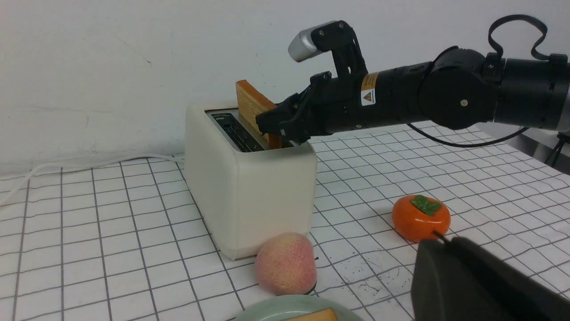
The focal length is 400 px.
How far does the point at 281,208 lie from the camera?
51.6cm

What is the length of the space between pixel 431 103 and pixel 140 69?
0.539 m

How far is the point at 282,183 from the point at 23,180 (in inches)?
17.38

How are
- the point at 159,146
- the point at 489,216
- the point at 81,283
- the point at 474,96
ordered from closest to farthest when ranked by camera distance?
the point at 474,96 → the point at 81,283 → the point at 489,216 → the point at 159,146

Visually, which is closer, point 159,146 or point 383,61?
point 159,146

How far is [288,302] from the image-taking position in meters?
0.481

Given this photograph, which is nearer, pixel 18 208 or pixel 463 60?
pixel 463 60

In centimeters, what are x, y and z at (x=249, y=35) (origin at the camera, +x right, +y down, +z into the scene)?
(-7.1, -24.5, 75.9)

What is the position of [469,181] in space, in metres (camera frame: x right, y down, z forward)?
(0.376, 0.033, 0.834)

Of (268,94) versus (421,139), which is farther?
(421,139)

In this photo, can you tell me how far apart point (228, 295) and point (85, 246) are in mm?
210

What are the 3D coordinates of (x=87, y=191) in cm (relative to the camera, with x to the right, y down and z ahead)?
(-32.5, 4.3, 65.8)

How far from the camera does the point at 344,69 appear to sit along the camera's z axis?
1.384ft

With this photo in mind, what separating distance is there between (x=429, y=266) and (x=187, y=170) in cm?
59.5

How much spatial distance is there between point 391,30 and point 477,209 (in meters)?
0.413

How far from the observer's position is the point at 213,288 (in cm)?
50.7

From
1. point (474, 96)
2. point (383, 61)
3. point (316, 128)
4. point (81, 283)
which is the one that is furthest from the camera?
point (383, 61)

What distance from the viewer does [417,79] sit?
1.198ft

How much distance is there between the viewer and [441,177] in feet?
2.744

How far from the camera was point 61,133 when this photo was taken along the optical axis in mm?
712

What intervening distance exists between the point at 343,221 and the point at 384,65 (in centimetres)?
42.4

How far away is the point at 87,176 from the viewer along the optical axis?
697mm

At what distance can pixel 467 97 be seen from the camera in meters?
0.337
